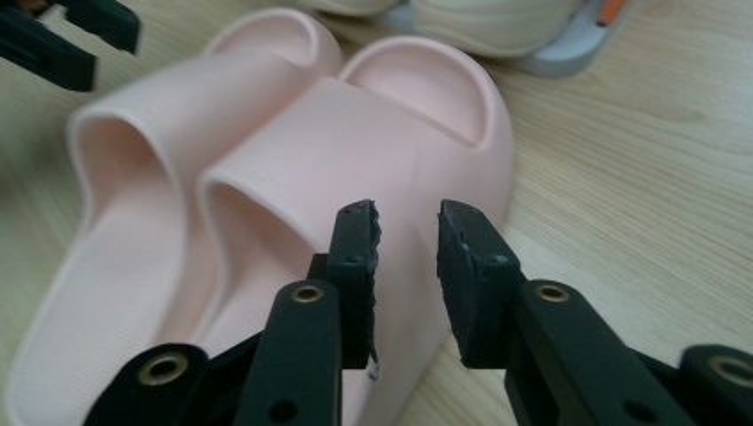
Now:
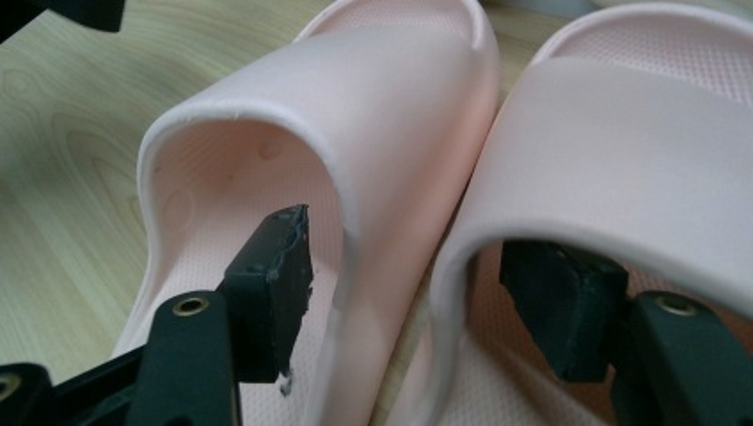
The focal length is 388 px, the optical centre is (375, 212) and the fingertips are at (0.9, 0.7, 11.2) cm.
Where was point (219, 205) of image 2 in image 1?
[138, 174]
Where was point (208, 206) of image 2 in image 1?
[130, 174]
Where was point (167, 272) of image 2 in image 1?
[101, 216]
